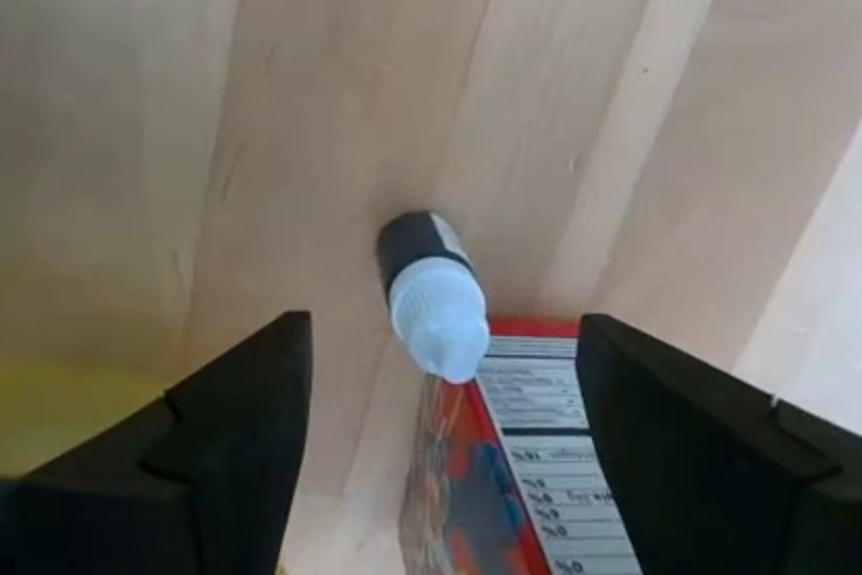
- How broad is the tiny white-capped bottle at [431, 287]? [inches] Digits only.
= 0.7
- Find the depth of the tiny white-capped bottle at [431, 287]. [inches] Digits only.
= 4.8
